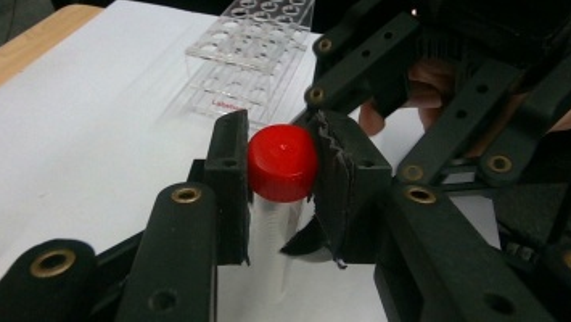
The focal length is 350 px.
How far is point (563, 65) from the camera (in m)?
0.10
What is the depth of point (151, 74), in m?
0.40
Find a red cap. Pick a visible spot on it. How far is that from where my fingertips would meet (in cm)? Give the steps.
Where the fingertips would meet: pixel (279, 152), depth ≈ 11.4 cm
Red cap: pixel (280, 152), depth ≈ 8.7 cm
Ahead = object depth − fingertip depth = 8.7 − 11.4 = -2.7 cm
Right of the fingertips ≈ -0.2 cm
Down from the fingertips ≈ -0.2 cm
Total distance = √(ahead² + right² + down²) = √((-2.7)² + (-0.2)² + (-0.2)²) = 2.7 cm
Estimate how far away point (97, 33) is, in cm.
46.5
